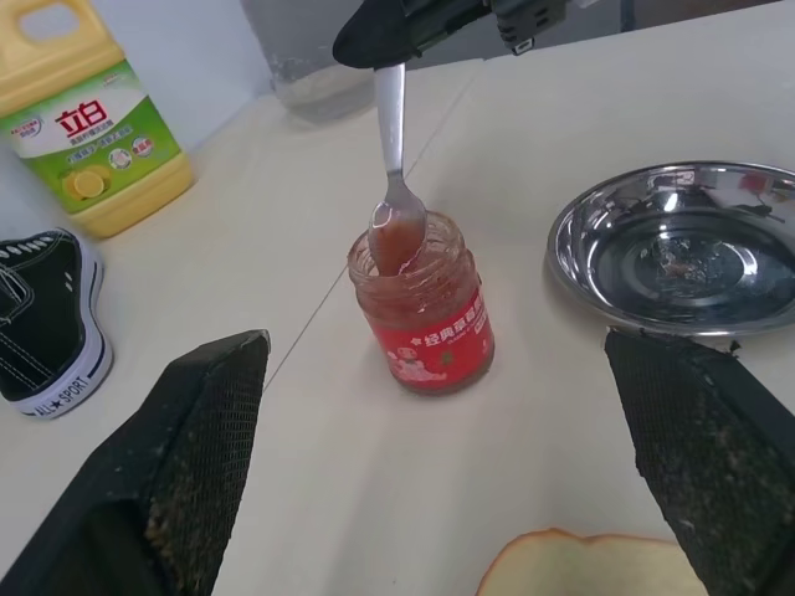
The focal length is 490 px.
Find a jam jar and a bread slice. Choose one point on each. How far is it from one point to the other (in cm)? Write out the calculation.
Jam jar: pixel (426, 316), depth: about 21.4 cm
Bread slice: pixel (544, 564), depth: about 17.9 cm
Gap in the image plane: about 9.9 cm
Depth gap = 21.4 - 17.9 = 3.5 cm
Distance = sqrt(gap in the image plane^2 + depth gap^2) = sqrt(9.9^2 + 3.5^2) = 10.5 cm
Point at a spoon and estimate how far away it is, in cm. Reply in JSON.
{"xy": [395, 235], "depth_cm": 20.7}
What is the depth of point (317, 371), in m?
0.299
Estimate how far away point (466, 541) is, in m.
0.198
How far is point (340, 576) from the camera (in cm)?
20.4
